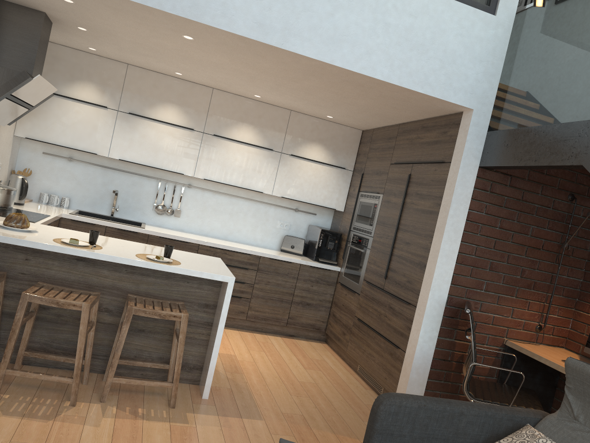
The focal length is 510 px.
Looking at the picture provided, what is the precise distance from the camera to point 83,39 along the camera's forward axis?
175 inches

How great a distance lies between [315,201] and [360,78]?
2.22 metres

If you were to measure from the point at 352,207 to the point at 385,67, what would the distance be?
223 centimetres

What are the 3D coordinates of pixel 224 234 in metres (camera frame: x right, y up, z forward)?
(-0.80, -0.15, 5.80)

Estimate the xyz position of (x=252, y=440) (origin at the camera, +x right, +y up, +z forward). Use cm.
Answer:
(-25, -130, 303)

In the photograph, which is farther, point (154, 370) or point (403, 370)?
point (403, 370)

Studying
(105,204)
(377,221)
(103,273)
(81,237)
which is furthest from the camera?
(105,204)

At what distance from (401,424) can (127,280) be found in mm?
2038

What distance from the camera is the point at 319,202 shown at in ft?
18.8

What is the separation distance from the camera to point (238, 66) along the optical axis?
4.12 m

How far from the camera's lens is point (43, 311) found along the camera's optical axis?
334cm

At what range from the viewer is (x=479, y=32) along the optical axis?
3.74m

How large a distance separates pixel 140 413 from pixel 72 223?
240 centimetres

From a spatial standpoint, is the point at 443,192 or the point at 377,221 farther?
the point at 377,221

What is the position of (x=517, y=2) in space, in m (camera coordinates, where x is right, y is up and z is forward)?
(1.65, 1.63, 3.80)

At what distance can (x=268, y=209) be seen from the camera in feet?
19.4

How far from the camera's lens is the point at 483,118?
3.82 meters

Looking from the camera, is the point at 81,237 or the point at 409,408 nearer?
the point at 409,408

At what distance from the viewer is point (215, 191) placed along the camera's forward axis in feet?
18.6

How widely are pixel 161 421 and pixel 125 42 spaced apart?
2.96m

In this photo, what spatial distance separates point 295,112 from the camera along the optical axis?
5.56m

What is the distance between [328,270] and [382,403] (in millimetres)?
3199

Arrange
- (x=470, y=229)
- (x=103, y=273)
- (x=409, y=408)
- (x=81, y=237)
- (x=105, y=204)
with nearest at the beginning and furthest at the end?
(x=409, y=408) < (x=103, y=273) < (x=81, y=237) < (x=470, y=229) < (x=105, y=204)
